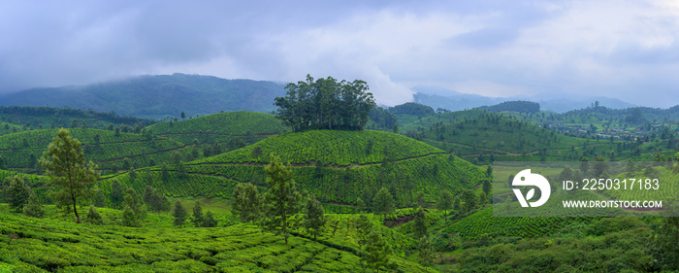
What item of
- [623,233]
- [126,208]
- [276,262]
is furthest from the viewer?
[126,208]

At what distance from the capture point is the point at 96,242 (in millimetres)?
28125

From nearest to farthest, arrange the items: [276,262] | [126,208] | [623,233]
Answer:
[276,262], [623,233], [126,208]

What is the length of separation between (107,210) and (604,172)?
125 m

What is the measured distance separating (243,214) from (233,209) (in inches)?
223

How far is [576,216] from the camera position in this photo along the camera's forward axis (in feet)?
191

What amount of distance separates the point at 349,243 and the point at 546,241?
33.1 meters

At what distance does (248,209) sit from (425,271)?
39.9 meters

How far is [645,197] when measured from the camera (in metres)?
58.4

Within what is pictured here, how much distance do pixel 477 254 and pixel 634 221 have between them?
2446cm

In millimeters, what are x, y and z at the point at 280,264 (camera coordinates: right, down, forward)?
(-6735, 14696, 33438)

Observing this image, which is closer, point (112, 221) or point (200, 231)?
point (200, 231)

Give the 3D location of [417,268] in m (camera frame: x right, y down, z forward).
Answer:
(12.66, 21.40, 47.25)

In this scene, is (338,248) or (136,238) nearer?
(136,238)

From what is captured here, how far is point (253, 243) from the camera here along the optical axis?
41.3 metres

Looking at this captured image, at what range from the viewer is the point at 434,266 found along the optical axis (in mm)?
55438

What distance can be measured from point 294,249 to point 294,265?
7945mm

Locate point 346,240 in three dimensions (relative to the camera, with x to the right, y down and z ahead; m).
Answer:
(1.41, 20.12, 56.47)

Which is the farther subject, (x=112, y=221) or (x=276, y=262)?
(x=112, y=221)

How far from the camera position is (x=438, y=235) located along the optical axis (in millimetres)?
75625

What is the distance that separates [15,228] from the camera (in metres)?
24.6

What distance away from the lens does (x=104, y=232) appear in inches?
1324

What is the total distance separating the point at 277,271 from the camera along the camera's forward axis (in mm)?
31078
